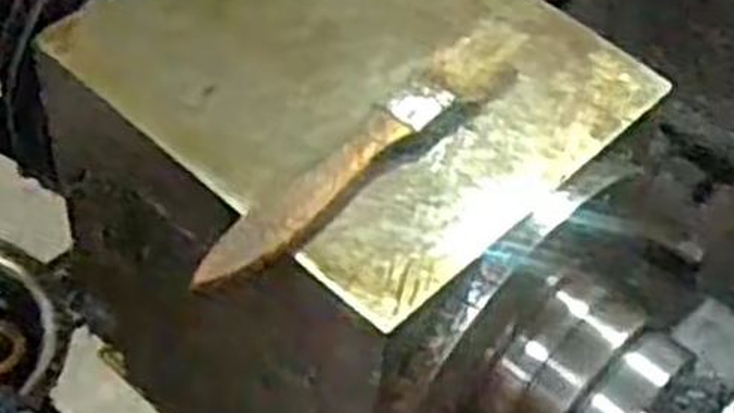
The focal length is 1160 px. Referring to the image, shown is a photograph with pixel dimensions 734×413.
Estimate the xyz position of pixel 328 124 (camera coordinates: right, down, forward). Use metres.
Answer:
(-0.014, -0.029, 0.409)

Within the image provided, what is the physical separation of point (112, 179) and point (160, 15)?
65mm

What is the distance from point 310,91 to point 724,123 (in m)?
0.293

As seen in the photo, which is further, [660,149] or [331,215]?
[660,149]

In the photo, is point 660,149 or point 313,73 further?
point 660,149

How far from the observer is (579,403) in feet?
1.297

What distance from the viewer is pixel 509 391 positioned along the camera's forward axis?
40.7cm

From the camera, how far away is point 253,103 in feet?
1.330

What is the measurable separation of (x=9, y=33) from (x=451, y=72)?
0.775ft

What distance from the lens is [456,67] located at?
403 mm

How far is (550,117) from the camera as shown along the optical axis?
408mm

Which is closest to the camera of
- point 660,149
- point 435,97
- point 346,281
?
point 346,281

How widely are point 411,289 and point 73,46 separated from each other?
0.151 meters

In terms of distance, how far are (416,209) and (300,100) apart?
6.4cm

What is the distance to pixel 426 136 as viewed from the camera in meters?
0.395

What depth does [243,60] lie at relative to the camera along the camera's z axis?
0.415m

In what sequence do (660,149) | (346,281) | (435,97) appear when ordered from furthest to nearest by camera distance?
(660,149) → (435,97) → (346,281)

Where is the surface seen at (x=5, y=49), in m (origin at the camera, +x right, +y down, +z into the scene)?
(-0.166, -0.072, 0.540)

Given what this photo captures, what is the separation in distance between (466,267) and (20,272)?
368 mm

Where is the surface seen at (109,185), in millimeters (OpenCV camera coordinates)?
(-98, -8, 444)

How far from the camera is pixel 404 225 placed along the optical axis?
0.376 metres

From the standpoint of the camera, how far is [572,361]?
399 millimetres

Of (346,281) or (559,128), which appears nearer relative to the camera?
(346,281)
